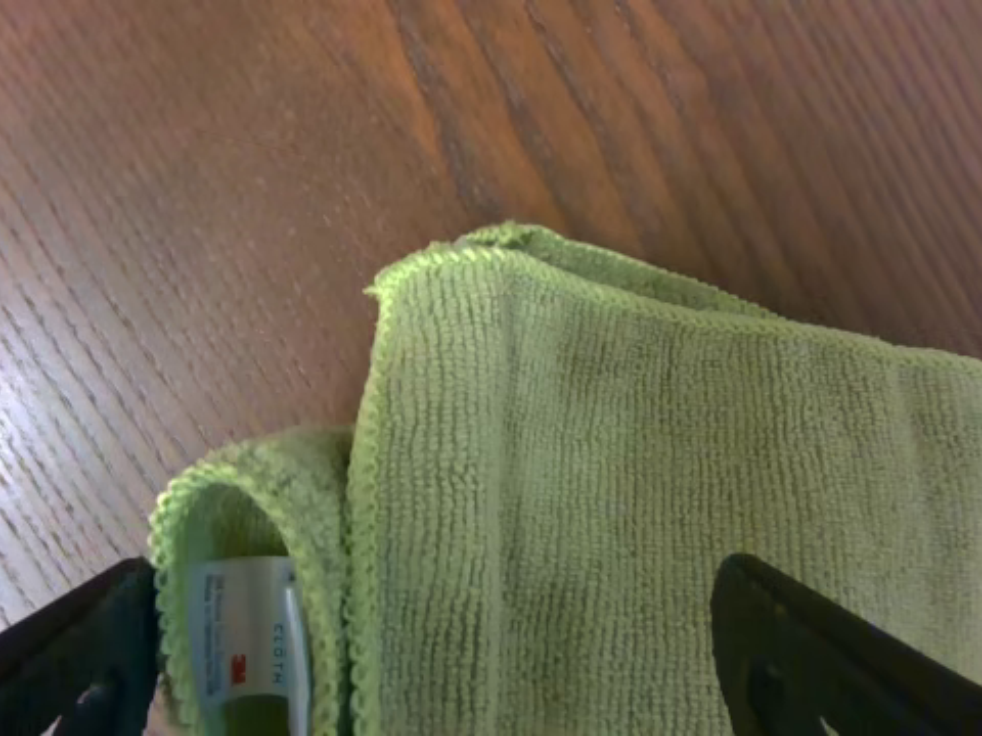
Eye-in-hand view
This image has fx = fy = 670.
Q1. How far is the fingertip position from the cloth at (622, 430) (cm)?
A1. I estimate 6.9 cm.

